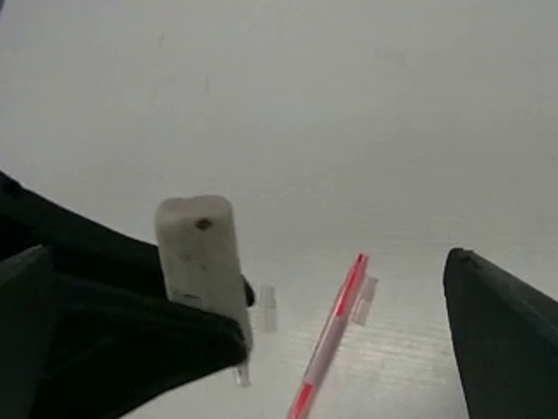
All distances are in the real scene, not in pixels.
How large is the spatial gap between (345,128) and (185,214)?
1.113 feet

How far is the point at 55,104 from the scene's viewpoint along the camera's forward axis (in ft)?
2.332

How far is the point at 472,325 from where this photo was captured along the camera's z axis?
13.0cm

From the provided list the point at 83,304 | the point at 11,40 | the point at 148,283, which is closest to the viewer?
the point at 83,304

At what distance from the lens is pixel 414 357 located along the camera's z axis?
0.427 m

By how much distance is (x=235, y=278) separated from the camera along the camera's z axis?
0.645 ft

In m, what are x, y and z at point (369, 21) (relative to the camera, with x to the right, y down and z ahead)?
(0.071, -0.149, 0.530)

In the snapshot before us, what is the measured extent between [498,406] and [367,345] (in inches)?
13.18

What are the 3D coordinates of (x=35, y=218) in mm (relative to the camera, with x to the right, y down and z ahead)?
(-74, 2, 204)

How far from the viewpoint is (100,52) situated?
69.9cm

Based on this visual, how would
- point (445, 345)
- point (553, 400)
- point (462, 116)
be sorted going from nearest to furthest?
point (553, 400) < point (445, 345) < point (462, 116)

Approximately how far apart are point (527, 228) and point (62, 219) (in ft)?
0.987

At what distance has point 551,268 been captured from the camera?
40.1 centimetres

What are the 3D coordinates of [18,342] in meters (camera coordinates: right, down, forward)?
(-0.049, 0.025, 0.128)

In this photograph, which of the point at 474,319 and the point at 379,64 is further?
the point at 379,64

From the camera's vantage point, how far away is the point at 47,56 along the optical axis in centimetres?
74.9

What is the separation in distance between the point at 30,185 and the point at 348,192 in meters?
0.366

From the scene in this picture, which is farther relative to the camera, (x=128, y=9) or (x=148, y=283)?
(x=128, y=9)

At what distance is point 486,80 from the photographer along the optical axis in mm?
461

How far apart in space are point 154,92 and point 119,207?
0.378 feet

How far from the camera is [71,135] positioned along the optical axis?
0.679m

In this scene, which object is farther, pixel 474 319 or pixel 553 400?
pixel 474 319

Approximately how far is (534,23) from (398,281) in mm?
199
